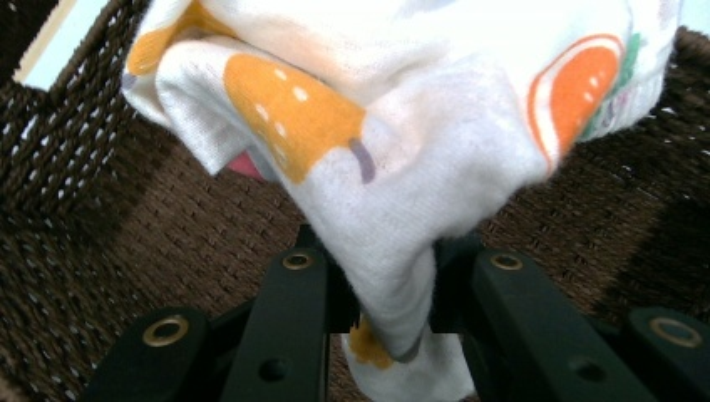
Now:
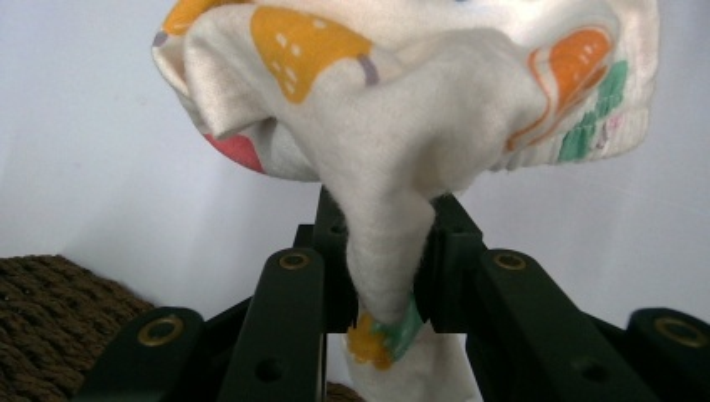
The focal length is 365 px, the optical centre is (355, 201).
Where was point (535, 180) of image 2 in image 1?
out of view
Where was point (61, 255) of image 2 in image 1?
out of view
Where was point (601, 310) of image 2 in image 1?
out of view
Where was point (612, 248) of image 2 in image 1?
out of view
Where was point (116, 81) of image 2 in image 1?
out of view
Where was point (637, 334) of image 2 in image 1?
on the gripper
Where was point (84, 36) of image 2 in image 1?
out of view
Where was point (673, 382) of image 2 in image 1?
on the gripper
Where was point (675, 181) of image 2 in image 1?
out of view
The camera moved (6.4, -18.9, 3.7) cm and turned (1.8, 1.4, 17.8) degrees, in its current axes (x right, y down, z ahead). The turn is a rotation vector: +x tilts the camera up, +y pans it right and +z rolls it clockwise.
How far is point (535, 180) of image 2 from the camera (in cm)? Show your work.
Match in image 1: out of view, so can't triangulate
Estimated depth ≈ 19.5 cm
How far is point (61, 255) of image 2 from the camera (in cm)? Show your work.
Match in image 1: out of view, so can't triangulate
Estimated depth ≈ 23.7 cm
